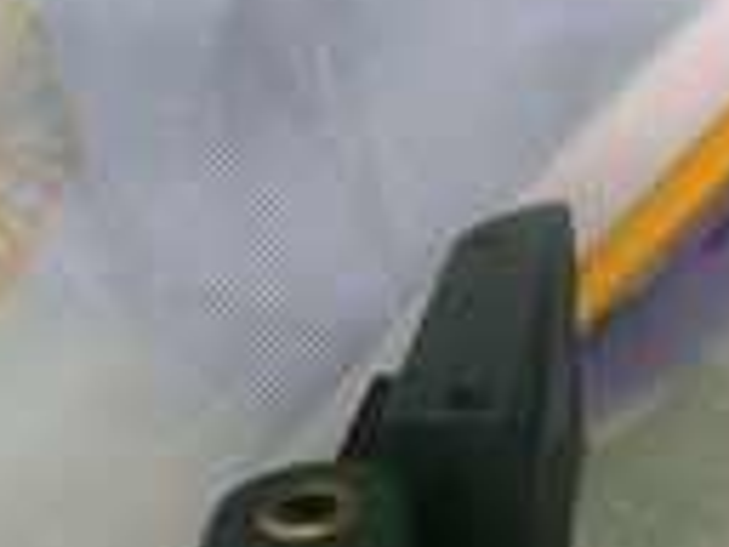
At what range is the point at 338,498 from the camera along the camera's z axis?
0.244 feet

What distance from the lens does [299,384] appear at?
18.9 cm

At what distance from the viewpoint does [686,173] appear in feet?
0.47

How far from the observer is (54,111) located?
0.709 ft

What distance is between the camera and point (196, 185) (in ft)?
0.66

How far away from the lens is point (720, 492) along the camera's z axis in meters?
0.20

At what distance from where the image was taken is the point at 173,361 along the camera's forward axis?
200 mm

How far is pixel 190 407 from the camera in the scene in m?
0.20
